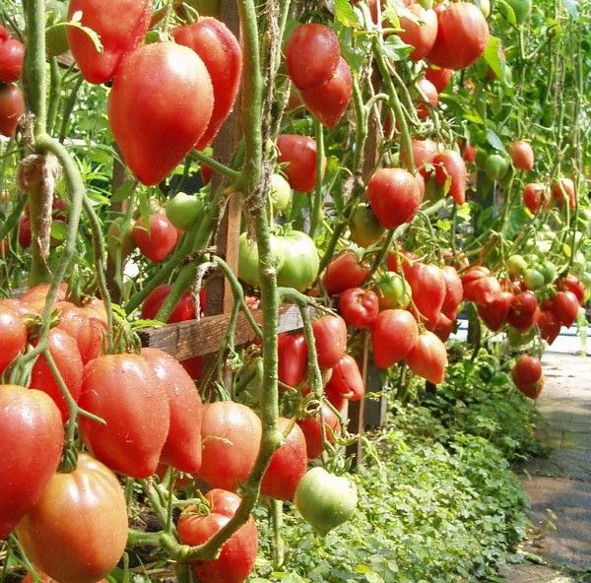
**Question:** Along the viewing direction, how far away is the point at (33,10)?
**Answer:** ~94.6 centimeters

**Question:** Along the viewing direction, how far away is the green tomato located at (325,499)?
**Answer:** ~144.7 centimeters

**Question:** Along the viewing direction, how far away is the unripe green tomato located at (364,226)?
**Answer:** ~193.7 centimeters

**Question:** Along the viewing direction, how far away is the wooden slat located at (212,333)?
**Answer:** ~144.4 centimeters

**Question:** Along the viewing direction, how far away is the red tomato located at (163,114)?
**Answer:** ~95.8 centimeters

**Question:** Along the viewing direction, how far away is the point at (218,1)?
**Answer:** ~145.4 centimeters

